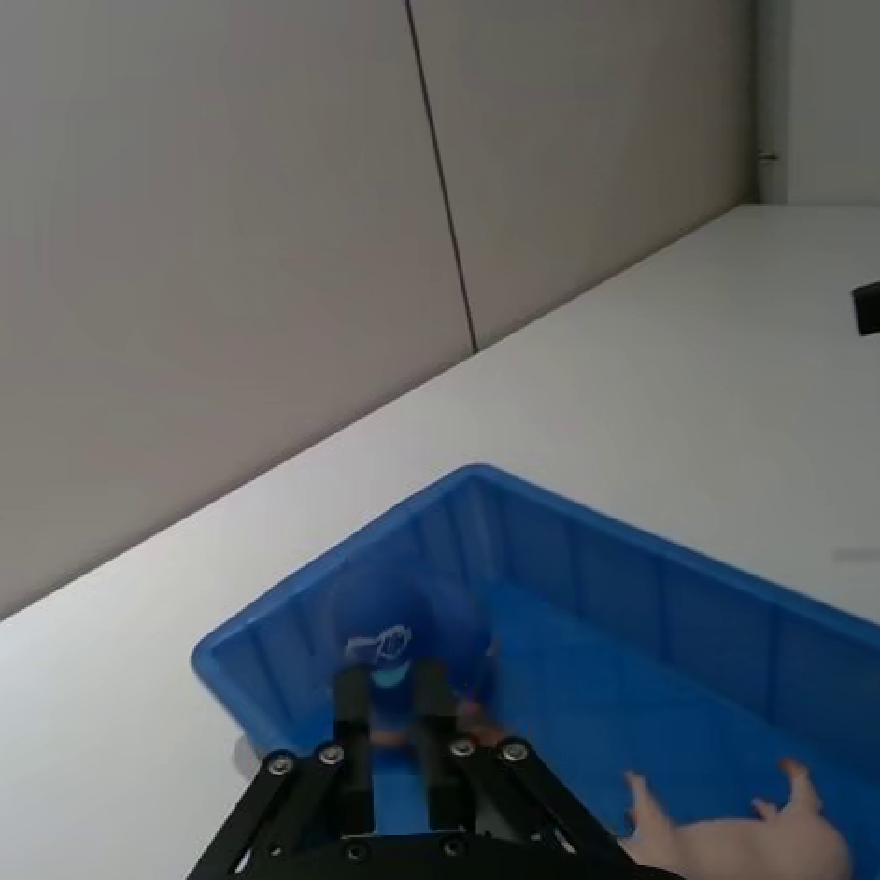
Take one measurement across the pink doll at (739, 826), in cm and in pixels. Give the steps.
Physical span ≈ 6.0 cm
Endpoints: (636, 826), (834, 826)
Span in the image = 834 − 636 = 198 px
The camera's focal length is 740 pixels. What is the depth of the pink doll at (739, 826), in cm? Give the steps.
Depth = focal length × physical span ÷ span in the image = 740 × 6.0 ÷ 198 = 22.4 cm
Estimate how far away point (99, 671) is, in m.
0.413
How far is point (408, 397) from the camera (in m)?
0.626
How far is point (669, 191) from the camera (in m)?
0.763
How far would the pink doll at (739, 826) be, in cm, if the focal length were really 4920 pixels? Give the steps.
Depth = focal length × physical span ÷ span in the image = 4920 × 6.0 ÷ 198 = 149.1 cm
